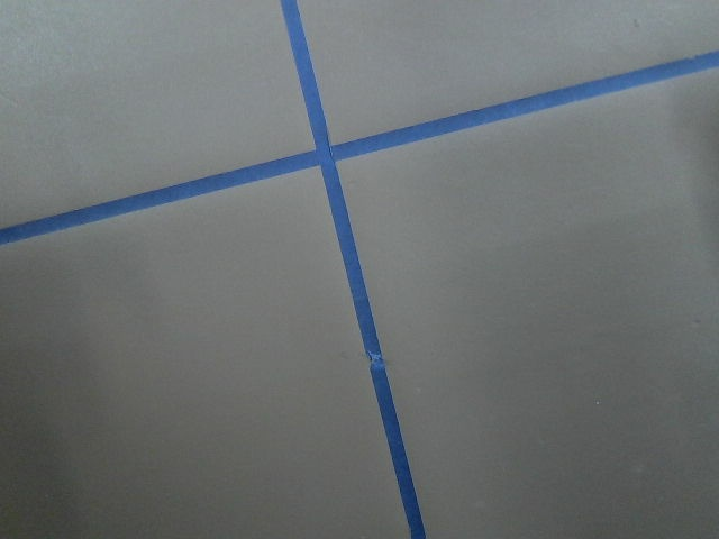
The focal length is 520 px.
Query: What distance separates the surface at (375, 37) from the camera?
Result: Approximately 325 millimetres.
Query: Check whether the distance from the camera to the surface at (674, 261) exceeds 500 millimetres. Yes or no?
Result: No
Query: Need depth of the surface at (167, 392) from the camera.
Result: 344 millimetres, roughly.
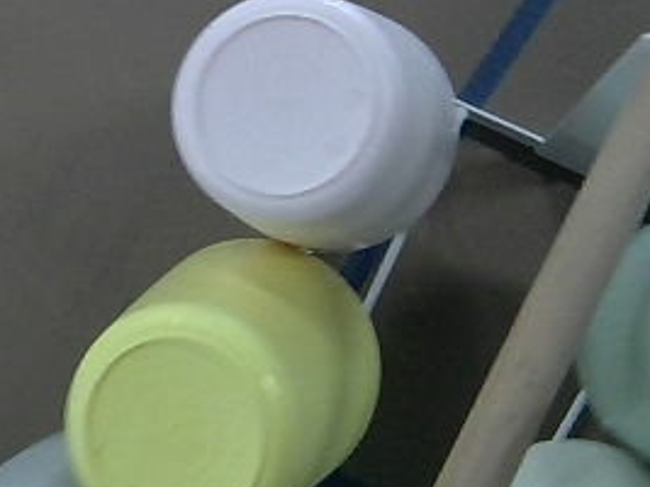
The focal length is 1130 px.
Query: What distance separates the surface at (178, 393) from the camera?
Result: Approximately 270 millimetres.
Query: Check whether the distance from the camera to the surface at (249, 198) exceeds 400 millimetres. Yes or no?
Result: No
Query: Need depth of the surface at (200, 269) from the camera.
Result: 309 millimetres, roughly.
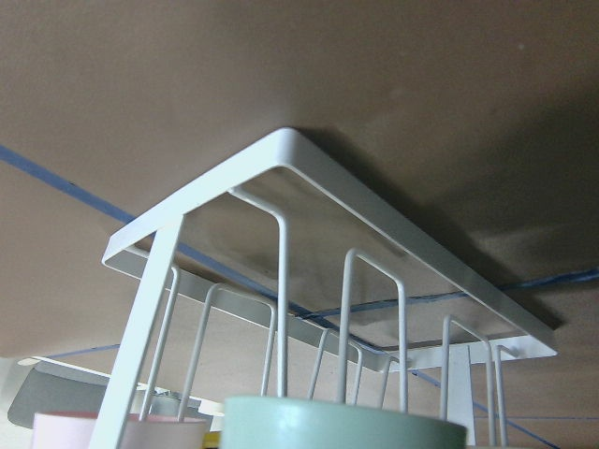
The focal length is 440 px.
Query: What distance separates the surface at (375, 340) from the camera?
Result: Approximately 321 millimetres.
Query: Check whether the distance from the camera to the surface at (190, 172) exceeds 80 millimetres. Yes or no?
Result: Yes
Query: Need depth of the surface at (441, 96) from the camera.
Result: 119 millimetres, roughly.
